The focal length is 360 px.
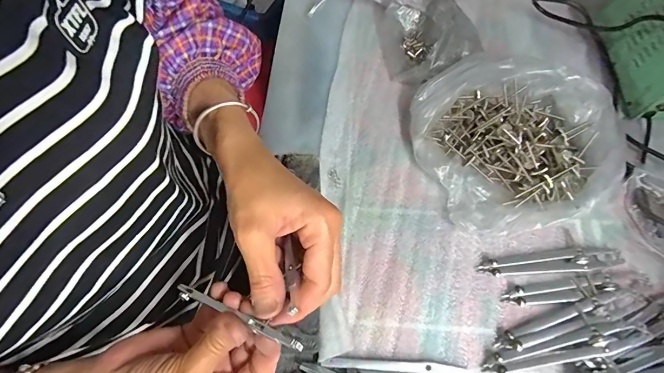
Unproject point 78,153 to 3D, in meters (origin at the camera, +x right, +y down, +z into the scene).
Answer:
(-0.145, -0.019, 0.207)

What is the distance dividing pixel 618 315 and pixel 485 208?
0.433ft

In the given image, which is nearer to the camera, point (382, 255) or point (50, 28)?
point (50, 28)

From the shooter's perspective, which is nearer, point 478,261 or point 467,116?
point 478,261

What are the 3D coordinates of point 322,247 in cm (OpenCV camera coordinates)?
(-0.6, 3.8, 22.7)

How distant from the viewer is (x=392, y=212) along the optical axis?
0.353 meters

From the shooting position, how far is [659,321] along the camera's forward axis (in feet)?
0.980

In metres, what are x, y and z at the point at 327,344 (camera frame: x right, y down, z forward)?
(-0.003, 0.129, 0.296)

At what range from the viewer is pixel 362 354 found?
0.995 ft

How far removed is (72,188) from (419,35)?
15.52 inches

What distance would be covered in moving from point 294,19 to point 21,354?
0.428 m

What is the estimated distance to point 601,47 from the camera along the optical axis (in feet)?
1.388

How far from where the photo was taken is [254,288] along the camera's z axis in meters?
0.224

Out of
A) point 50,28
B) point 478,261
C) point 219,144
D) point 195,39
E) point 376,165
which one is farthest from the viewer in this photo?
point 376,165

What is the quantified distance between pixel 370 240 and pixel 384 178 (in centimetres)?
6.6

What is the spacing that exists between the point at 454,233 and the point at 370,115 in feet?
0.507

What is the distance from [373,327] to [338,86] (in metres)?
0.258

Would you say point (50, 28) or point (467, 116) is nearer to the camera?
point (50, 28)

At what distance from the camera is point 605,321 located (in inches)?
11.59

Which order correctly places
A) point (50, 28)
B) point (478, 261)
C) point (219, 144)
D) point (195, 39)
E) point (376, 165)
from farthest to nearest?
point (376, 165) → point (478, 261) → point (195, 39) → point (219, 144) → point (50, 28)

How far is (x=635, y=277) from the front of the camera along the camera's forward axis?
32.1cm

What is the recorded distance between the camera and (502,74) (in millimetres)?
379

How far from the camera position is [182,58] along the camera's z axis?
0.996 feet
